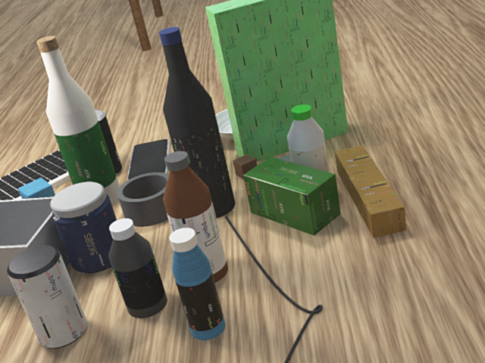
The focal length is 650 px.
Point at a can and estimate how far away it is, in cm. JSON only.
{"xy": [48, 296], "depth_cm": 78.8}
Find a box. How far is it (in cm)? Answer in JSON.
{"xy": [370, 192], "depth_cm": 93.8}
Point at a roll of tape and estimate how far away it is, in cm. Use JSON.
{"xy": [146, 206], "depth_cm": 103.2}
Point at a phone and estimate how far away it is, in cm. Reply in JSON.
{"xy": [148, 158], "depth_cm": 125.3}
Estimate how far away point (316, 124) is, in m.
0.99
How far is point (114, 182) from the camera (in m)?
1.12
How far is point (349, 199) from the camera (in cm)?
100.8
